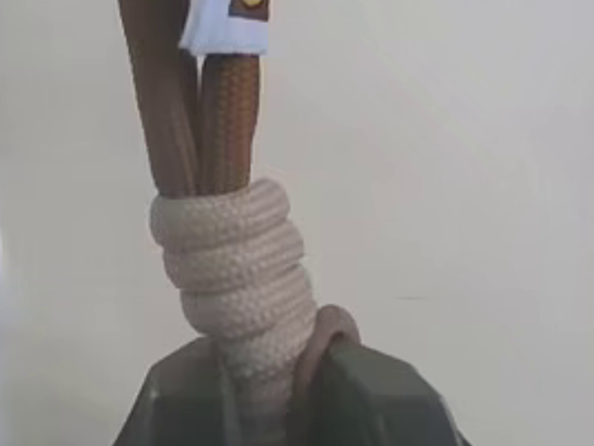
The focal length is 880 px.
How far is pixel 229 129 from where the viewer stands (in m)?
0.089

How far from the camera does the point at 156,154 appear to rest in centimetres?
9.1

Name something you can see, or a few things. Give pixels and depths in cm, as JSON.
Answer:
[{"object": "brown strap", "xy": [171, 23], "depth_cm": 8.7}]

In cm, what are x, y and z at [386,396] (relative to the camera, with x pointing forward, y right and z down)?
(7.7, 0.8, 1.5)

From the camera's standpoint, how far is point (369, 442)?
0.239 feet

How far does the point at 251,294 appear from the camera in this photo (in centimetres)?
8.9

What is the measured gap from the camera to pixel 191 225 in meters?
0.089

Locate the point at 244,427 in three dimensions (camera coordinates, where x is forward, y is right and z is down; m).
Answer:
(0.090, -0.005, 0.021)

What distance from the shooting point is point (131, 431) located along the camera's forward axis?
73mm

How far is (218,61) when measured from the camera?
87 mm

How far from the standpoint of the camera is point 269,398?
0.090 meters

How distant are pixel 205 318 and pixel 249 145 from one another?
1.9cm
